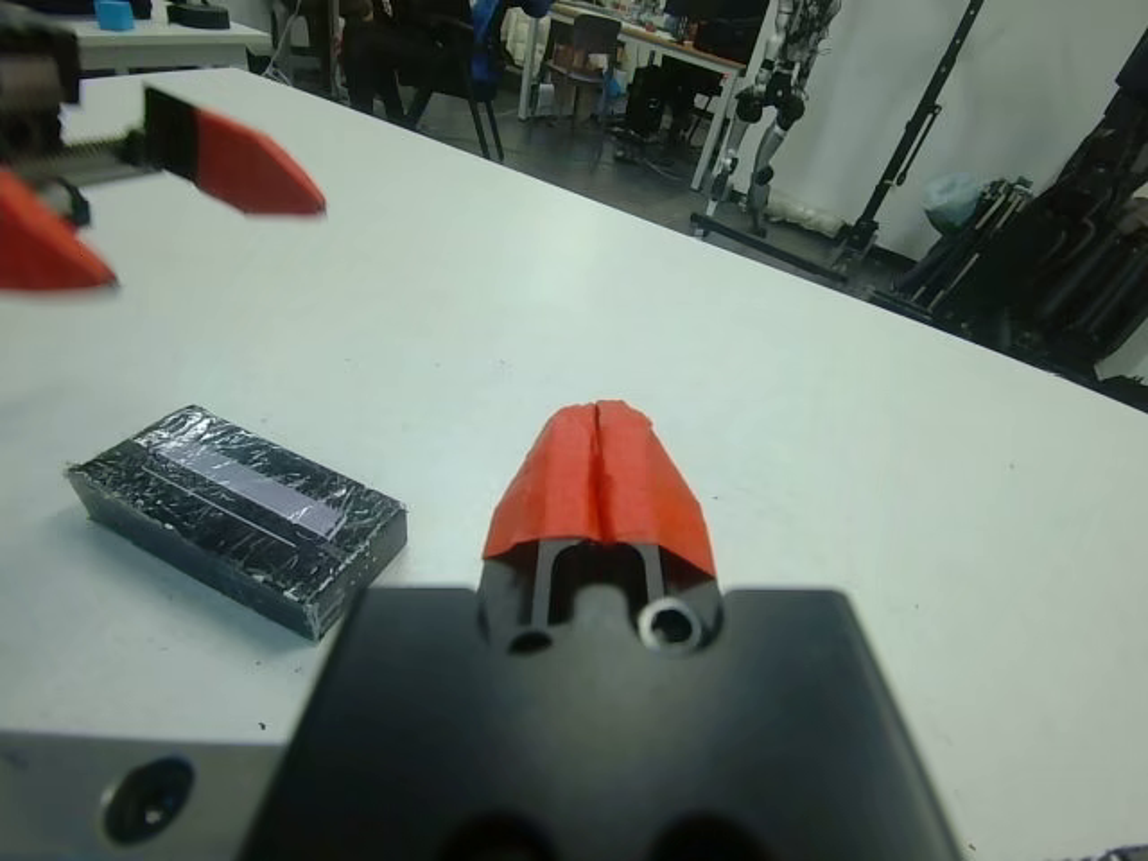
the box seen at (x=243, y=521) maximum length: 4.5 in.
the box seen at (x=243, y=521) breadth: 2.4 in.
